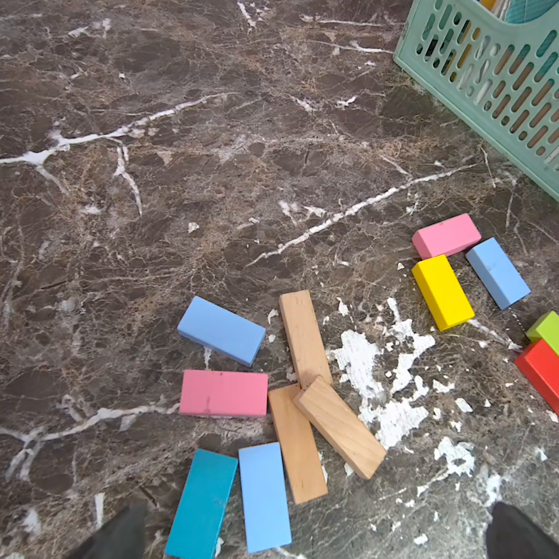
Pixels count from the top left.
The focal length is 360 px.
Q: What's the camera depth reading for the light blue brick at (210,324)? No need to be exact.
A: 11 inches
Q: how far away is the green brick at (549,329) from the light blue brick at (210,324)
No need to be exact.
A: 12 inches
